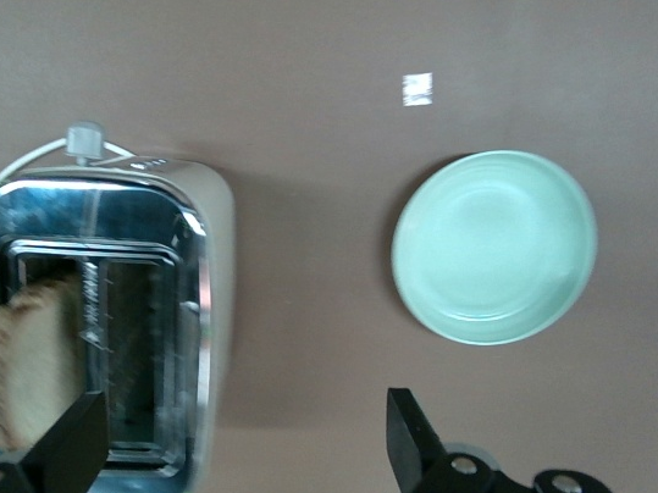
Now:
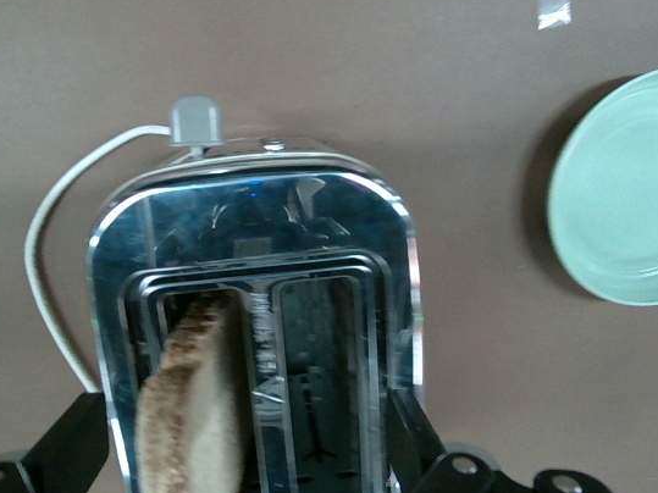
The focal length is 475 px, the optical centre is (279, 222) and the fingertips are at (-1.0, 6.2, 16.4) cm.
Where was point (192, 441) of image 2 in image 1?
[17, 356]
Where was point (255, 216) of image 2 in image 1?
[92, 211]
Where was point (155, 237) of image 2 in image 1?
[23, 214]
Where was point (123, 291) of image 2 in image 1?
out of view
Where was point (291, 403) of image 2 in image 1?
[109, 350]
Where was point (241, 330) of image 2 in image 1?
[77, 289]
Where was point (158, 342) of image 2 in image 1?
[16, 287]
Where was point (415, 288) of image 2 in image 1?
[203, 280]
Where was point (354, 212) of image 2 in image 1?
[161, 220]
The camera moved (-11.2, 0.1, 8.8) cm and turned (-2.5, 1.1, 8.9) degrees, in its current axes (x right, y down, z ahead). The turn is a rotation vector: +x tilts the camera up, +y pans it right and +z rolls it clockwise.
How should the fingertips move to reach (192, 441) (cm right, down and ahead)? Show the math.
Match in image 1: (17, 356)
Lens distortion: small
Without the rotation = (17, 356) rotated by (2.5, -1.1, -8.9) degrees = (31, 375)
Shift in x = 31 - 192 = -161 px
Pixels from centre = 31 - 279 = -248 px
Depth = (focal length · move right - pixels from centre · move ahead) / shift = (475 · (-11.2) - (-248) · 8.8) / (-161) = (-5320 - (-2182.4)) / (-161) = -3137.6 / (-161) = 19.5 cm
Right of the camera = (x - centre x) · depth / focal length = (192 - 279) · 19.5 / 475 = -3.6 cm
Down from the camera = (y - centre y) · depth / focal length = (441 - 222) · 19.5 / 475 = 9.0 cm
Offset = (right, down, depth) - fingertips = (-3.6, 9.0, 19.5) - (-1.0, 6.2, 16.4) = (-2.6, 2.8, 3.1) cm
Between the fingers? no
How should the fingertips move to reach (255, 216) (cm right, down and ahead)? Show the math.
Match in image 1: (92, 211)
Lens distortion: small
Without the rotation = (92, 211) rotated by (2.5, -1.1, -8.9) degrees = (80, 220)
Shift in x = 80 - 255 = -175 px
Pixels from centre = 80 - 279 = -199 px
Depth = (focal length · move right - pixels from centre · move ahead) / shift = (475 · (-11.2) - (-199) · 8.8) / (-175) = (-5320 - (-1751.2)) / (-175) = -3568.8 / (-175) = 20.4 cm
Right of the camera = (x - centre x) · depth / focal length = (255 - 279) · 20.4 / 475 = -1.0 cm
Down from the camera = (y - centre y) · depth / focal length = (216 - 222) · 20.4 / 475 = -0.3 cm
Offset = (right, down, depth) - fingertips = (-1.0, -0.3, 20.4) - (-1.0, 6.2, 16.4) = (0.0, -6.5, 4.0) cm
Between the fingers? no
